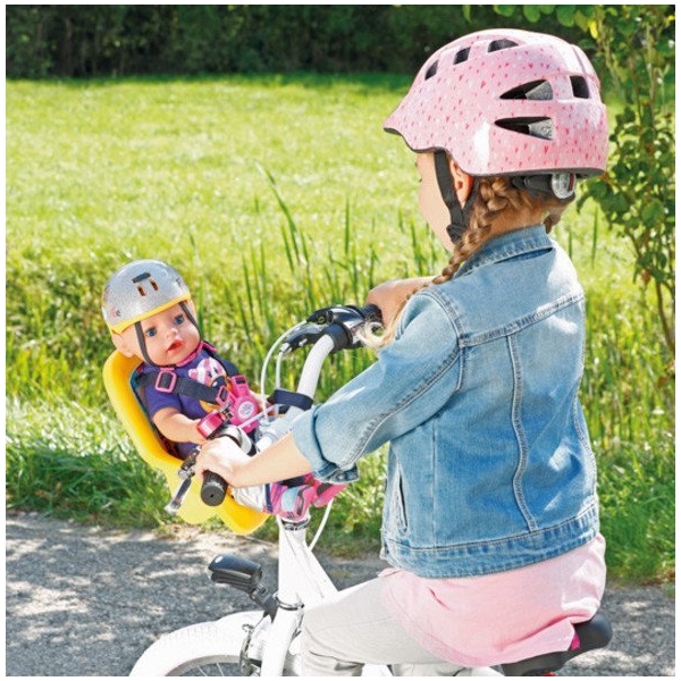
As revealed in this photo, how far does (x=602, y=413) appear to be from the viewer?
5906 millimetres

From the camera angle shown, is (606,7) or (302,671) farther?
(606,7)

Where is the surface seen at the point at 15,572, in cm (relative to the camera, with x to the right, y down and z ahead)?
(-119, 85, 484)

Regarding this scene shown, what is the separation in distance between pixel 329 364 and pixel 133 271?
121 inches

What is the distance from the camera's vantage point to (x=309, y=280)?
20.0 feet

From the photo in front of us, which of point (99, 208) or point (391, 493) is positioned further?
point (99, 208)

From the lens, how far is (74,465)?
544cm

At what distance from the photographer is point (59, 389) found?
6.32 metres

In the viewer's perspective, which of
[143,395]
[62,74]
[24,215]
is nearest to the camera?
[143,395]

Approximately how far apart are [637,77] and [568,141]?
3.47 metres

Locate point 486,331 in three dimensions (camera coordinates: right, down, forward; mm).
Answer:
(236, -14, 2139)

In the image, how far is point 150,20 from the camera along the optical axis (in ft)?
60.8

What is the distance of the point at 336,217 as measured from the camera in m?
9.85

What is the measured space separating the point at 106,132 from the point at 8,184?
304cm

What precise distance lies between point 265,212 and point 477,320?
824cm

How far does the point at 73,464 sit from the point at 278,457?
132 inches

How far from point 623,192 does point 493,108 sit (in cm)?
341

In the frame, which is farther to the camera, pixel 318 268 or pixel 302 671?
pixel 318 268

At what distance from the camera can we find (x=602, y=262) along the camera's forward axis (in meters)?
8.50

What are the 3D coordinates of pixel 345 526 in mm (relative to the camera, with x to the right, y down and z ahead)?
(20, 711, 5059)

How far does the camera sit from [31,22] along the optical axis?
17.6 meters

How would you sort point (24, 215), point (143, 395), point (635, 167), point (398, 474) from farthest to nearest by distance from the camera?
1. point (24, 215)
2. point (635, 167)
3. point (143, 395)
4. point (398, 474)

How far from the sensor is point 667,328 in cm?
579
